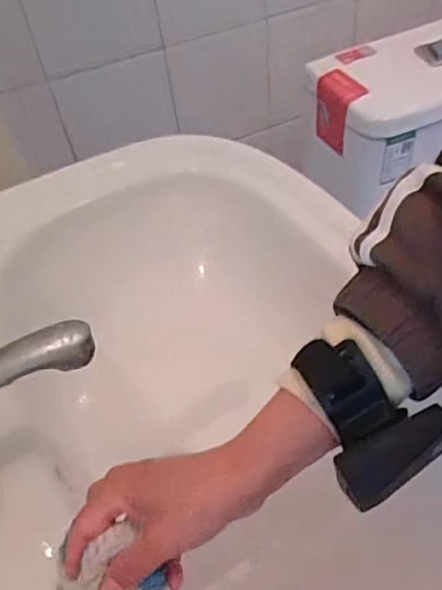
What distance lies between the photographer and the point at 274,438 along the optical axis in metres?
0.304

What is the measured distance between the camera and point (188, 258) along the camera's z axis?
561 mm

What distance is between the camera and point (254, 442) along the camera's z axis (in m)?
0.307

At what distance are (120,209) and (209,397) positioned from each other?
19.4 cm

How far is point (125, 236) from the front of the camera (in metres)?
0.572

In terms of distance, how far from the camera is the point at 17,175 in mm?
802

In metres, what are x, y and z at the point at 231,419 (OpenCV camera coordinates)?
(0.012, 0.126, 0.543)

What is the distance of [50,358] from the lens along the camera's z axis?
1.100 feet

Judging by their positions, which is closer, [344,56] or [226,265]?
[226,265]

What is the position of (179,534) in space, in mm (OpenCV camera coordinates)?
(-23, 134, 294)

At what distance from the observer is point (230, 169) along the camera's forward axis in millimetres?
577

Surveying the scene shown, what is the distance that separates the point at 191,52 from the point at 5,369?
0.610 metres

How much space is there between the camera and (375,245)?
1.037ft

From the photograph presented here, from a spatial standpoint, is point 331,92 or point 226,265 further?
point 331,92

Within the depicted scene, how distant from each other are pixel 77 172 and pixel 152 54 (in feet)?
0.895

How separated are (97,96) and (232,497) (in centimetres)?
60.2

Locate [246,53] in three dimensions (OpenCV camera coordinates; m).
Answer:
(0.045, -0.306, 0.856)

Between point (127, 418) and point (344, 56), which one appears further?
point (344, 56)

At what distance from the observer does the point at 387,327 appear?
29.7 cm

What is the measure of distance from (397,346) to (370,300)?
3.0 centimetres

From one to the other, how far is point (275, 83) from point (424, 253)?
660 mm
